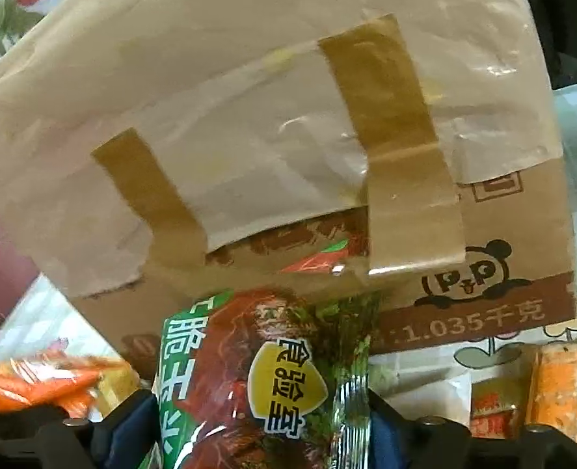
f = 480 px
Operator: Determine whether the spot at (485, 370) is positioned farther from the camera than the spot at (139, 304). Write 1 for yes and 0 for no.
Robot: 0
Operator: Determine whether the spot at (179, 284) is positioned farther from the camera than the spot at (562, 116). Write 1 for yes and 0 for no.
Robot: 0
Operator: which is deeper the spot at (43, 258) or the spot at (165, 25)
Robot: The spot at (43, 258)
